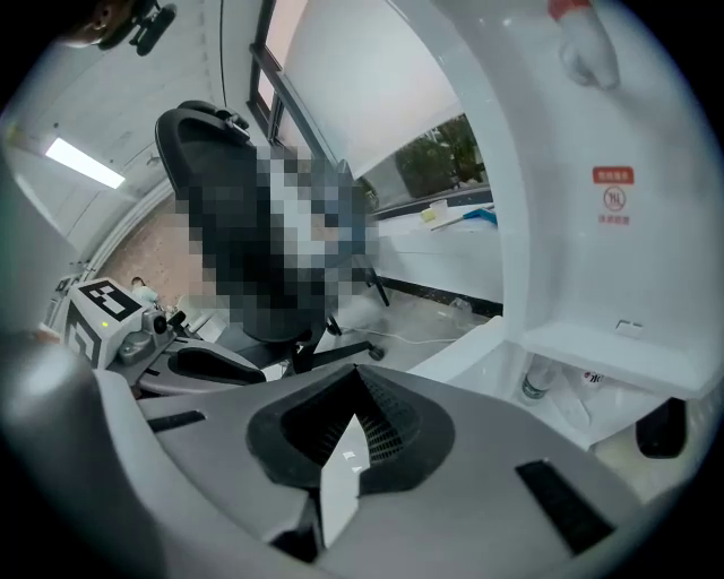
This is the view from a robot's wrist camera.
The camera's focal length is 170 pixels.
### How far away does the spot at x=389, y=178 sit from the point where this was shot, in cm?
105.2cm.

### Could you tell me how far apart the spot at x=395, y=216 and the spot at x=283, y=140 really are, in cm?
182.2cm.

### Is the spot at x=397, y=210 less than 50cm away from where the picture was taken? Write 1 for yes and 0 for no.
0

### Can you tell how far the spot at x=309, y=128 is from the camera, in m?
1.105m.

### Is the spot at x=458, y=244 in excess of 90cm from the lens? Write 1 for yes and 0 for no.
0

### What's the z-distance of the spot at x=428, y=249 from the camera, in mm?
674mm.

